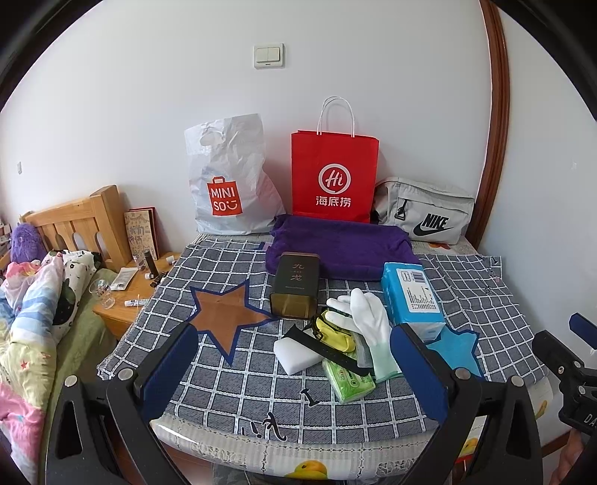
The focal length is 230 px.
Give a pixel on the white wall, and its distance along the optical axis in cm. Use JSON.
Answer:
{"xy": [149, 112], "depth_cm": 55.5}

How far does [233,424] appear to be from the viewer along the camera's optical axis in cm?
23.7

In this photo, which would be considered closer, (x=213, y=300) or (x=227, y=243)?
(x=213, y=300)

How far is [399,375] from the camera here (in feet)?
0.957

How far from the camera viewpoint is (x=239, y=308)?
0.410 metres

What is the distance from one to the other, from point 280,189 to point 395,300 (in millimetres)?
502

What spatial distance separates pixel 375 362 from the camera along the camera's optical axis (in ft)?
0.978

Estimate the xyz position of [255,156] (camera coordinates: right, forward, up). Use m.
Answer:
(-0.090, 0.487, 0.236)

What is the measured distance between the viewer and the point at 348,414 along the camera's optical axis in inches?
10.02

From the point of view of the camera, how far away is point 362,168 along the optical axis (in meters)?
0.545

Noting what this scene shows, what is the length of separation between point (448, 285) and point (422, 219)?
0.221m

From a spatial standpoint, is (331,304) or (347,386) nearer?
(347,386)

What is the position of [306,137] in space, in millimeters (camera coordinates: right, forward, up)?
(29, 513, 304)

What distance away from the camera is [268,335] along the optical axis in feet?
1.201

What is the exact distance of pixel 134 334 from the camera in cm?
32.7

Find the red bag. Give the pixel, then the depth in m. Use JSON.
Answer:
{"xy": [335, 175], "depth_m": 0.564}

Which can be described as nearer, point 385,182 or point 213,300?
point 213,300

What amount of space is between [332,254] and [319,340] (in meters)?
0.269

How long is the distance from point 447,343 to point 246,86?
810 mm
